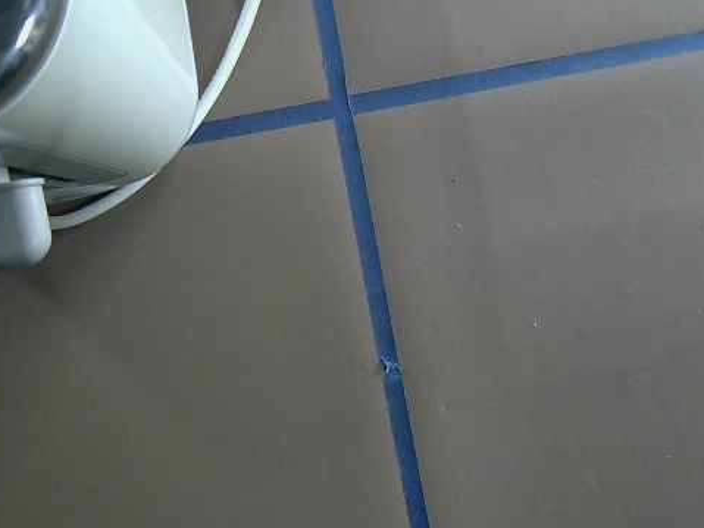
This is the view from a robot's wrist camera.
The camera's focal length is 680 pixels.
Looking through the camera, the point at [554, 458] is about 0.349 metres away.
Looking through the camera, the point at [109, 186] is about 0.313 metres away.
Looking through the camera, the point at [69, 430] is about 0.347 metres away.
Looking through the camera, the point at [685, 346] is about 0.348 metres away.
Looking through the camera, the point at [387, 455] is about 0.349 metres away.
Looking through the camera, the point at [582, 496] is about 0.350 metres away.
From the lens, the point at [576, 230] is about 0.346 metres away.
